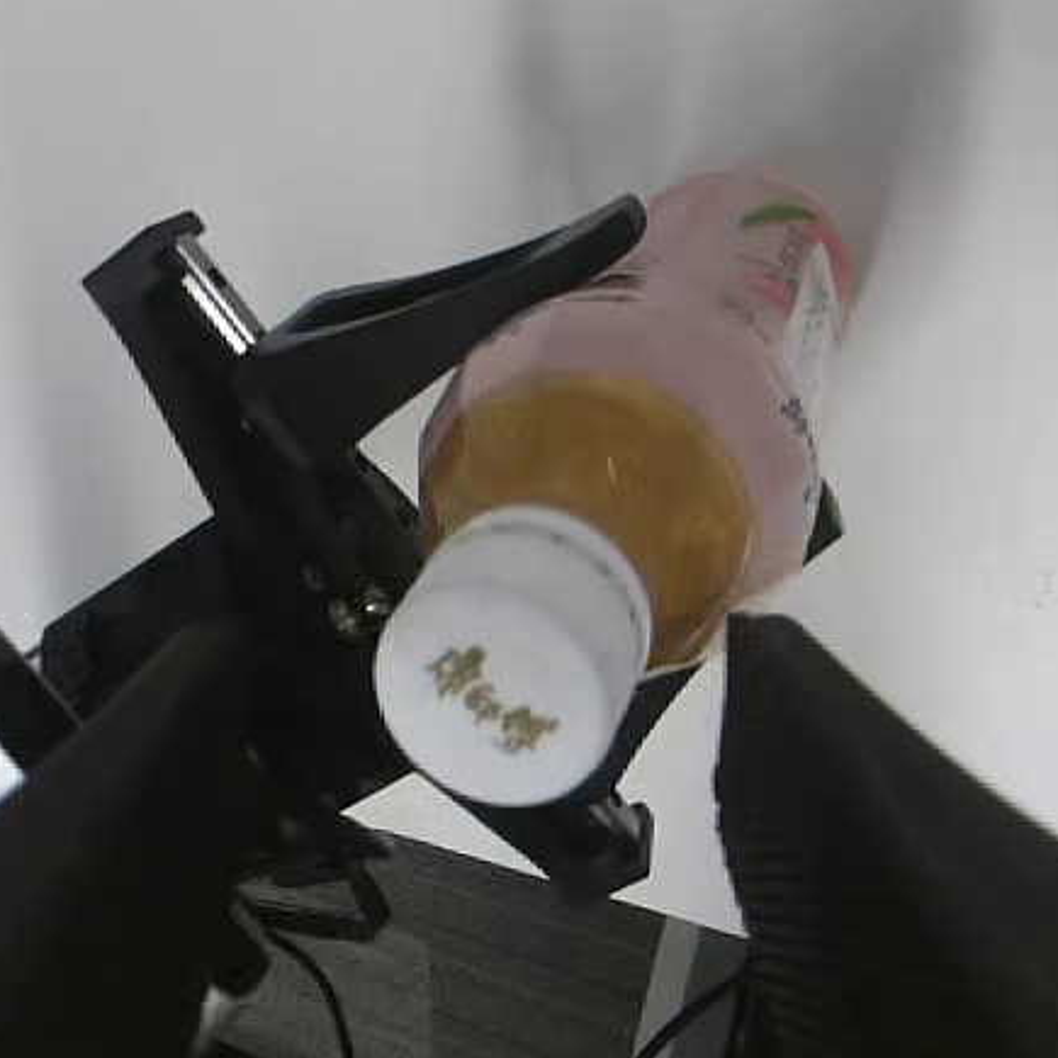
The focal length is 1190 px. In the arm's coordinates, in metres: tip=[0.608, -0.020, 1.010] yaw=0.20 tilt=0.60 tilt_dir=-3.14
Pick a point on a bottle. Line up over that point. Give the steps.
Bottle: pixel (684, 434)
Going straight down, the gripper lands at: (485, 702)
Error right in the picture ≈ 0.005 m
Error up in the picture ≈ 0.020 m
Picture right, in the arm's axes = (cos(yaw), sin(yaw)) = (cos(0.20), sin(0.20)) = (0.980, 0.199)
Picture up, in the arm's axes = (-sin(yaw), cos(yaw)) = (-0.199, 0.980)
Move = error right × picture right + error up × picture up = 0.005 × (0.980, 0.199) + 0.020 × (-0.199, 0.980) = (0.001, 0.021) m
Goal = tip + move = (0.608, -0.020) + (0.001, 0.021) = (0.609, 0.001) m
Length of the move = √(0.001² + 0.021²) = 0.021 m
Lined up to begin with (within 0.02 m)? 0.021 ≥ 0.02, so no
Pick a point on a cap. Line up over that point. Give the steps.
Cap: pixel (516, 653)
Going straight down, the gripper lands at: (485, 702)
Error right in the picture ≈ 0.008 m
Error up in the picture ≈ 0.011 m
Picture right, in the arm's axes = (cos(yaw), sin(yaw)) = (cos(0.20), sin(0.20)) = (0.980, 0.199)
Picture up, in the arm's axes = (-sin(yaw), cos(yaw)) = (-0.199, 0.980)
Move = error right × picture right + error up × picture up = 0.008 × (0.980, 0.199) + 0.011 × (-0.199, 0.980) = (0.006, 0.012) m
Goal = tip + move = (0.608, -0.020) + (0.006, 0.012) = (0.614, -0.008) m
Length of the move = √(0.006² + 0.012²) = 0.013 m
Lined up to begin with (within 0.02 m)? 0.013 < 0.02, so yes
